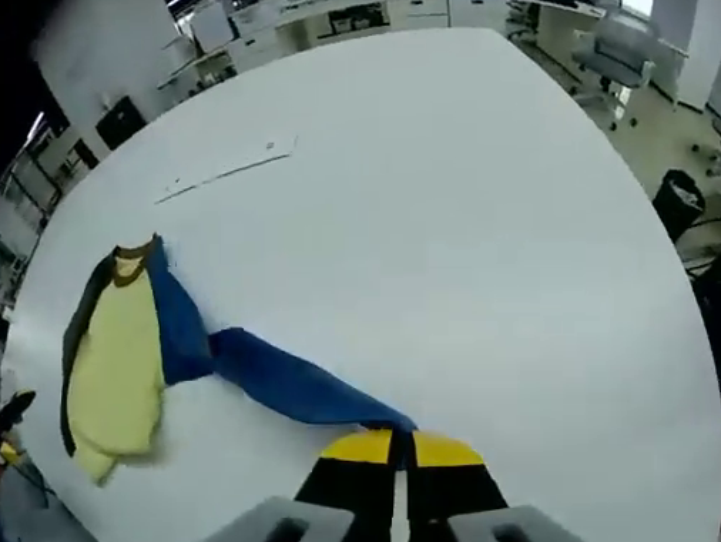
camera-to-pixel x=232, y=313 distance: 27cm
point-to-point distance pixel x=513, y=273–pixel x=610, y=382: 12cm
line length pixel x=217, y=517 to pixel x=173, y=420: 10cm
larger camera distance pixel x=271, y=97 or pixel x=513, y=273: pixel x=271, y=97
